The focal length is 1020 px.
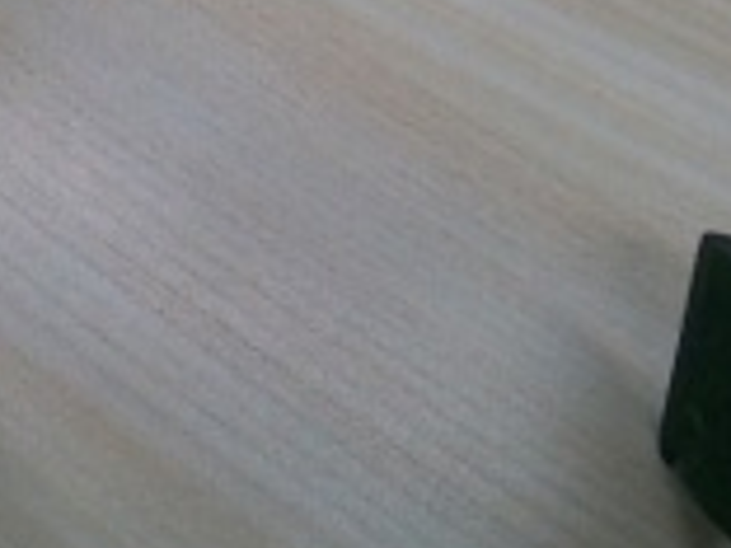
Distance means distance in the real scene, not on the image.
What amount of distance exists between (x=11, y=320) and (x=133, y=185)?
0.067ft

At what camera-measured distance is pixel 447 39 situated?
0.127 meters

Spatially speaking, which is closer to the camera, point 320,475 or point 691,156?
point 320,475

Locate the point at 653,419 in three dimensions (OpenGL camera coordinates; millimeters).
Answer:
(28, -14, -112)

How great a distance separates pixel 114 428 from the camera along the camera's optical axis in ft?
0.326

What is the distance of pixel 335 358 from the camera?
10.7 centimetres

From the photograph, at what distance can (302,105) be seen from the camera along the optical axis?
119 millimetres

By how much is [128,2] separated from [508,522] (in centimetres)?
7.2

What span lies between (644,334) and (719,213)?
0.018 metres

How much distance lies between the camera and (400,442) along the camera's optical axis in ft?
0.345

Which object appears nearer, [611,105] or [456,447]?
[456,447]

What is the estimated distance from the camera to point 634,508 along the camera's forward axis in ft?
0.353

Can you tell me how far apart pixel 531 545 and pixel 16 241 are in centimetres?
5.9

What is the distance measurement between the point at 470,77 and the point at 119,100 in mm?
42

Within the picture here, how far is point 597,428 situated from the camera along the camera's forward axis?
4.34 inches

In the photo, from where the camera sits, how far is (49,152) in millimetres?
110

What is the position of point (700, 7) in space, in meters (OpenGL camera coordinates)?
(0.040, 0.033, -0.136)

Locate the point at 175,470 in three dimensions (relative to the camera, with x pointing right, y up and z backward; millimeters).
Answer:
(-19, -19, -99)

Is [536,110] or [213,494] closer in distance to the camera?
[213,494]

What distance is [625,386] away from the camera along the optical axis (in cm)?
11.3

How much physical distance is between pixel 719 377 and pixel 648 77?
0.167ft
